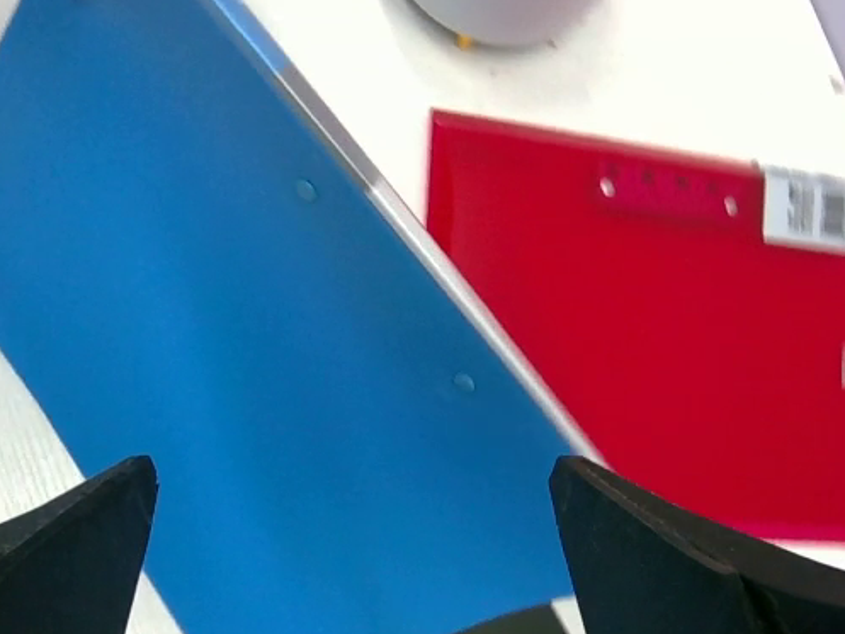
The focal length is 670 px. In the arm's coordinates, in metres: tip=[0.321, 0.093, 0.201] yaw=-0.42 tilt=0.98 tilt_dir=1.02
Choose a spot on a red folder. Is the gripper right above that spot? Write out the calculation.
Red folder: pixel (689, 298)
Going straight down, the gripper lands at: (303, 469)
Gap right in the image ≈ 0.253 m
Gap up in the image ≈ 0.100 m
Image right, in the arm's axes = (cos(yaw), sin(yaw)) = (cos(-0.42), sin(-0.42)) = (0.913, -0.408)
Image up, in the arm's axes = (-sin(yaw), cos(yaw)) = (0.408, 0.913)
Move = gap right * image right + gap up * image up = 0.253 * (0.913, -0.408) + 0.100 * (0.408, 0.913) = (0.272, -0.012) m
Target = tip + move = (0.321, 0.093) + (0.272, -0.012) = (0.593, 0.081) m
Distance to move = sqrt(0.272^2 + (-0.012)^2) = 0.272 m
Lined up (within 0.02 m)? 0.272 >= 0.02, so no
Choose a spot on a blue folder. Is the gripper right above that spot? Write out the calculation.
Blue folder: pixel (141, 209)
Going straight down, the gripper lands at: (303, 469)
Gap right in the image ≈ -0.059 m
Gap up in the image ≈ 0.092 m
Image right, in the arm's axes = (cos(yaw), sin(yaw)) = (cos(-0.42), sin(-0.42)) = (0.913, -0.408)
Image up, in the arm's axes = (-sin(yaw), cos(yaw)) = (0.408, 0.913)
Move = gap right * image right + gap up * image up = -0.059 * (0.913, -0.408) + 0.092 * (0.408, 0.913) = (-0.016, 0.108) m
Target = tip + move = (0.321, 0.093) + (-0.016, 0.108) = (0.305, 0.201) m
Distance to move = sqrt((-0.016)^2 + 0.108^2) = 0.109 m
Lined up (within 0.02 m)? 0.109 >= 0.02, so no
